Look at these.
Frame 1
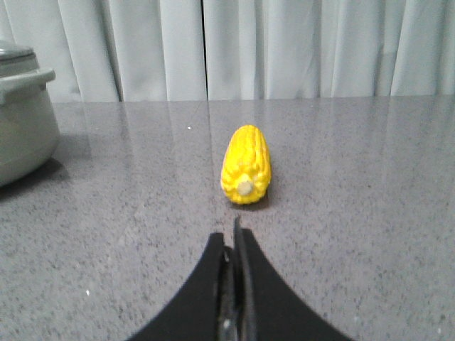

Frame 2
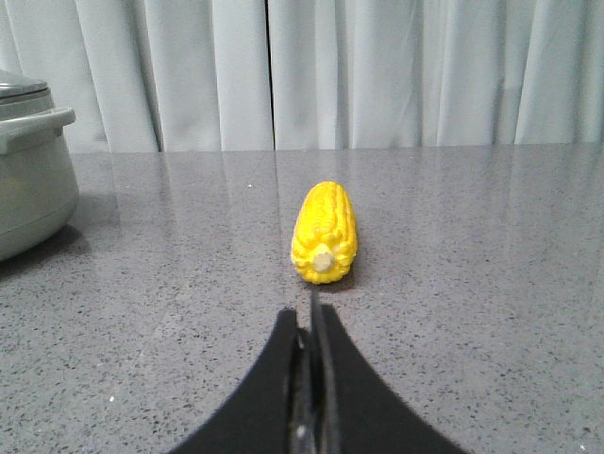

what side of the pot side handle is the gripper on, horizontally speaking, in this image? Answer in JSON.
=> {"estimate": "right"}
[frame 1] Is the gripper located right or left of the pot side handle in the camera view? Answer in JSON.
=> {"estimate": "right"}
